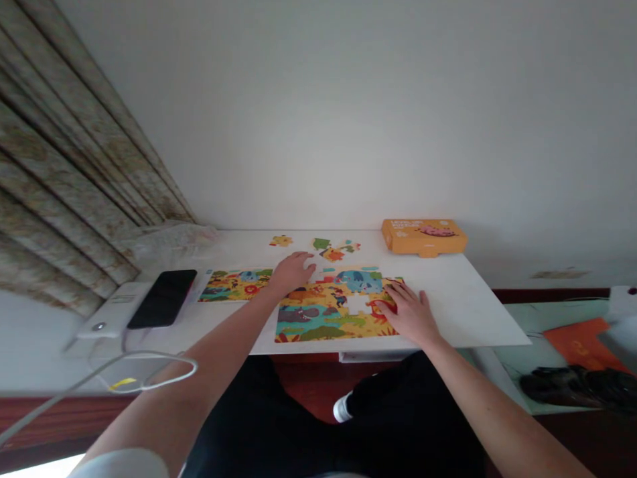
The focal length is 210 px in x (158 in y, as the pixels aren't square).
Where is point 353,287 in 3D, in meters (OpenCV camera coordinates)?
(0.089, 0.162, 0.512)

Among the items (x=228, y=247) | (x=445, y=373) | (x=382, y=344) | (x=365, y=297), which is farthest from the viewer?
(x=228, y=247)

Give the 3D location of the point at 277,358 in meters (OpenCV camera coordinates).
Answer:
(-0.178, 0.709, 0.949)

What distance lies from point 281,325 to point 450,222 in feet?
2.09

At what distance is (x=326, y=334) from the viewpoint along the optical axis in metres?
0.42

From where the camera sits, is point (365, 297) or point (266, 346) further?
point (365, 297)

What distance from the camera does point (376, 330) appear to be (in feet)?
1.39

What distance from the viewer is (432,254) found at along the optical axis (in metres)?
0.58

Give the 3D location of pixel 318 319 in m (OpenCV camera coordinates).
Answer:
(0.002, 0.232, 0.451)

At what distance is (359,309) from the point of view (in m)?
0.47

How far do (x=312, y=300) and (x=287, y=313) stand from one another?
0.07 meters

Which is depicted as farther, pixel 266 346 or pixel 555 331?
pixel 555 331

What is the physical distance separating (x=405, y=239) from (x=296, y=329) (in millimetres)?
416

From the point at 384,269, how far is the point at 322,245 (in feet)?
0.68

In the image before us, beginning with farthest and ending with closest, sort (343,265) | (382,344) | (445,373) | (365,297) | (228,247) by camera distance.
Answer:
(228,247) → (343,265) → (365,297) → (382,344) → (445,373)

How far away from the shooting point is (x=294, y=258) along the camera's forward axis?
1.659 ft

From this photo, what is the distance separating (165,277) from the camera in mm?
574

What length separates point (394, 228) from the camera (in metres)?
0.63

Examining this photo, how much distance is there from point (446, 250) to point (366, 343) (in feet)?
1.33

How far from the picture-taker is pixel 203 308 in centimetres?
49.4

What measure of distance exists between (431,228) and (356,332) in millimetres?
453

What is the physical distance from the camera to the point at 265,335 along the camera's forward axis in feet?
1.43
